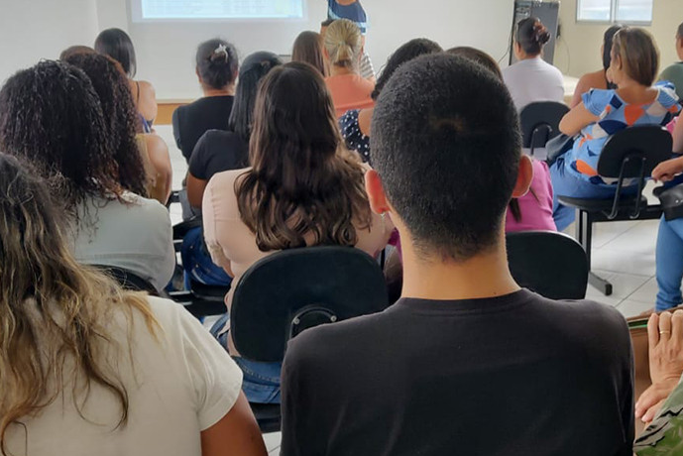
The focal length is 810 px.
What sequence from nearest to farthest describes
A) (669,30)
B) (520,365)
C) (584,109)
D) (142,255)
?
(520,365), (142,255), (584,109), (669,30)

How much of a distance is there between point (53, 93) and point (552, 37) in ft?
22.6

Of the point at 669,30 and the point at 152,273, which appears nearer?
the point at 152,273

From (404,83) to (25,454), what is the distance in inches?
23.7

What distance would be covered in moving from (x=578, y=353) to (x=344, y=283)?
0.90m

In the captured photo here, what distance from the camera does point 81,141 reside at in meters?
1.90

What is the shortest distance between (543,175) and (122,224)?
1.32 metres

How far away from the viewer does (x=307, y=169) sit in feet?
6.50

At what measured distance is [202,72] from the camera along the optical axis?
3785mm

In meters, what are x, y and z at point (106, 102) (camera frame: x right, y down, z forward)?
(-0.61, -0.33, 2.23)

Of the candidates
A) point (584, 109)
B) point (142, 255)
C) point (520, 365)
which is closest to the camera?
point (520, 365)

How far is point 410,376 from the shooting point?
880 millimetres

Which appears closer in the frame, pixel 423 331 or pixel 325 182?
pixel 423 331

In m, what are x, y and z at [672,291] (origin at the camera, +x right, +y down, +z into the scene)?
(1.39, 0.27, 3.30)

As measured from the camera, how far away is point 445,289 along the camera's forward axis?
96 cm

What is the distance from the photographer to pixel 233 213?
6.66ft

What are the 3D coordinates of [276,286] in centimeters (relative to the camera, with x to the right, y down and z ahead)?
(-14, 13, 175)

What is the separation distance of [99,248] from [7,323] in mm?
1072

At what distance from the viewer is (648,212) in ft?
11.6

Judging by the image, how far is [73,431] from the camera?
87cm

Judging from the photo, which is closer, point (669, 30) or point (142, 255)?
point (142, 255)

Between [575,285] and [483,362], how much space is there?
1.32m

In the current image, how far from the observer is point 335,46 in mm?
3826
